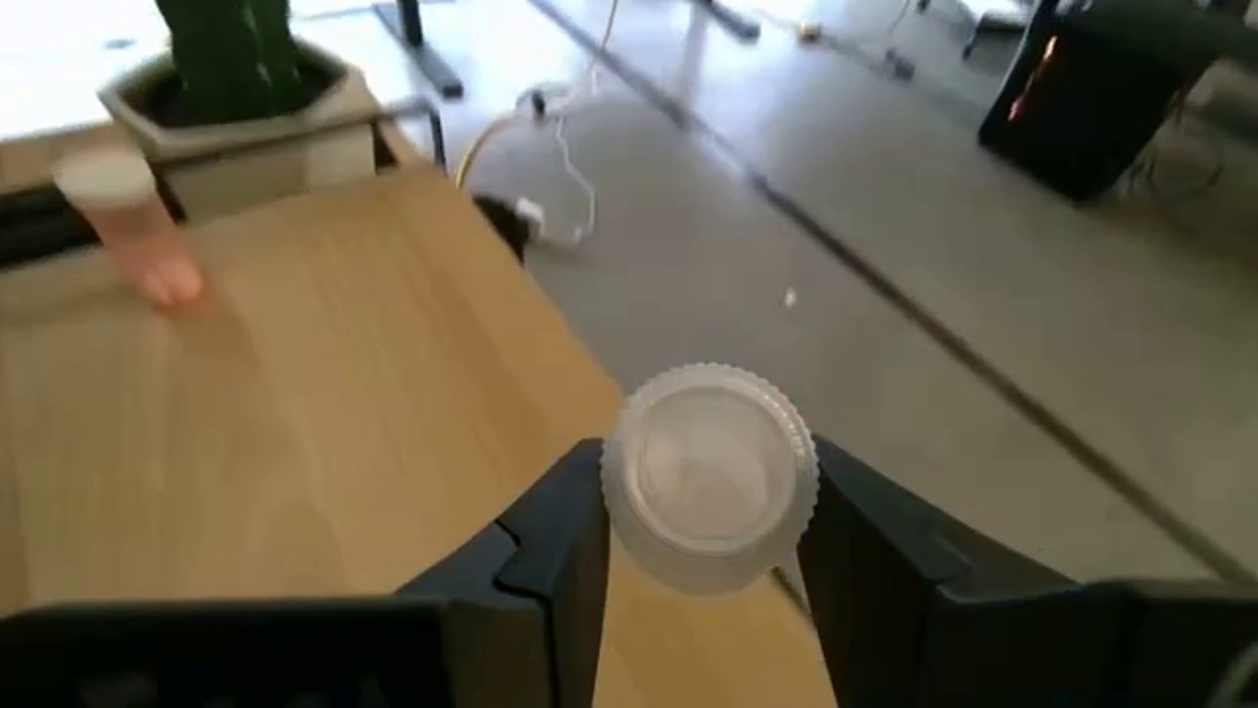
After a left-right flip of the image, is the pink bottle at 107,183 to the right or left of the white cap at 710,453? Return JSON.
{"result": "right"}

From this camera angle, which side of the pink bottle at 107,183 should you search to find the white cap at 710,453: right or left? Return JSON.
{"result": "right"}

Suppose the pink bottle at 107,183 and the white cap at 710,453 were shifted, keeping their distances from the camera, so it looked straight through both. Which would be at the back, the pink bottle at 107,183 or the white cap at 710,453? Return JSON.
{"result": "the pink bottle"}

